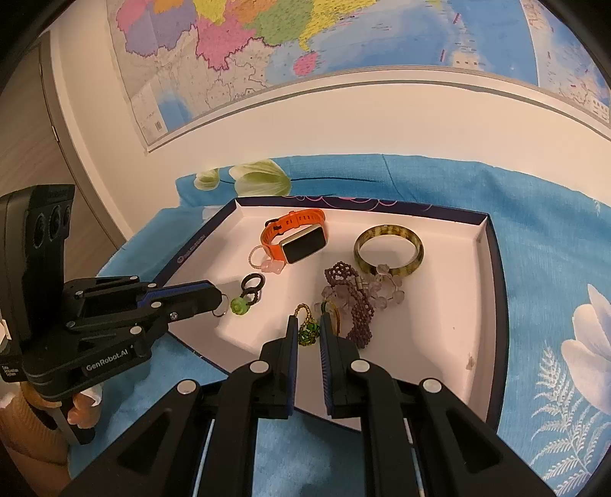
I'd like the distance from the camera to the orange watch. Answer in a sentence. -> The z-distance from the camera to the orange watch is 211 millimetres.
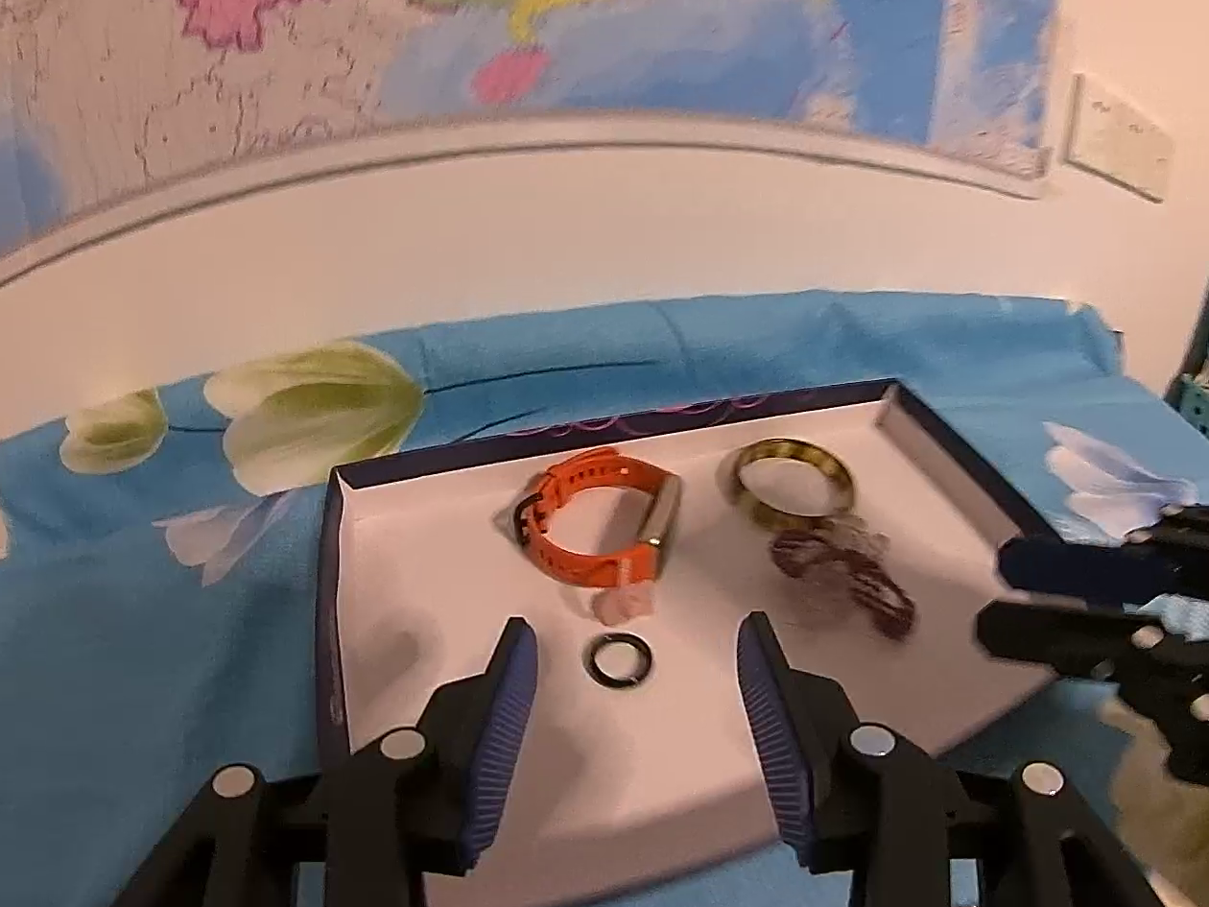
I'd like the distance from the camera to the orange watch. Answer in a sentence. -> The z-distance from the camera to the orange watch is 263 millimetres.
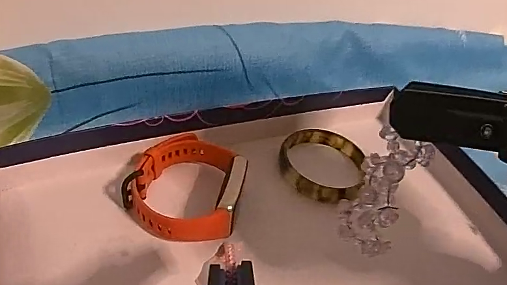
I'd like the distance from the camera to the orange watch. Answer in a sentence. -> The z-distance from the camera to the orange watch is 238 millimetres.
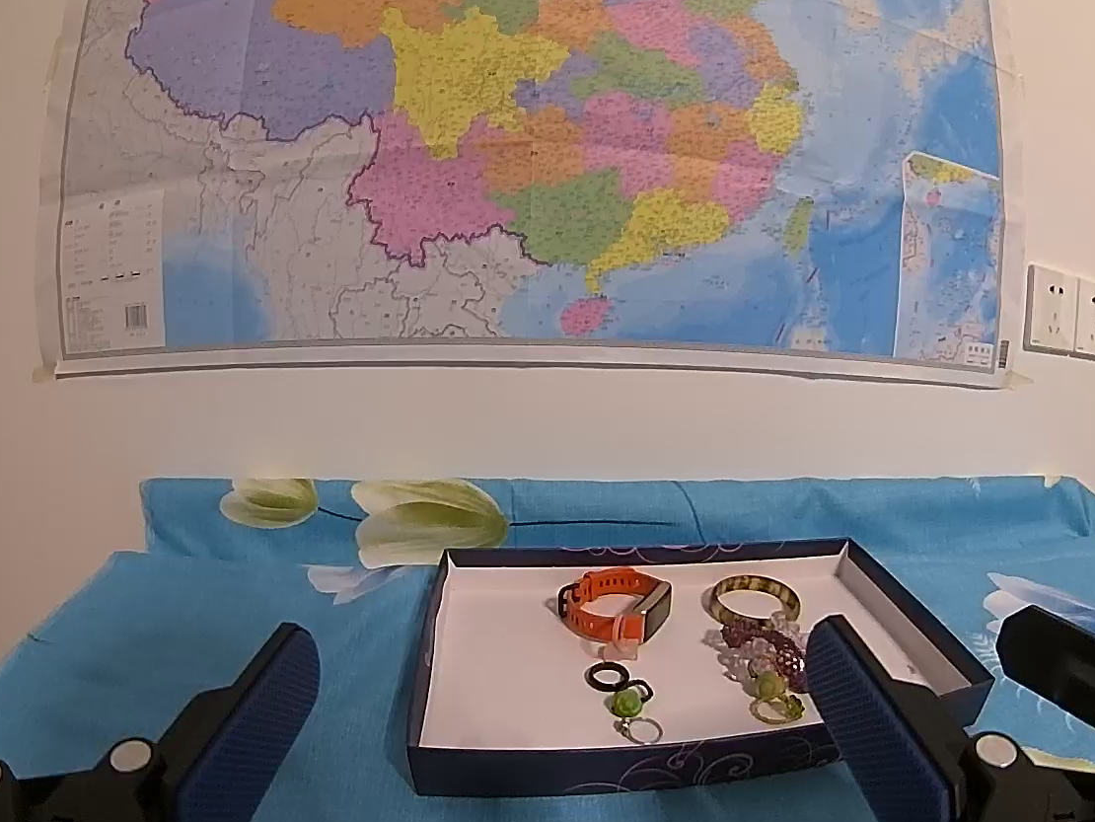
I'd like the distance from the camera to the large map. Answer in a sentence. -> The z-distance from the camera to the large map is 392 millimetres.
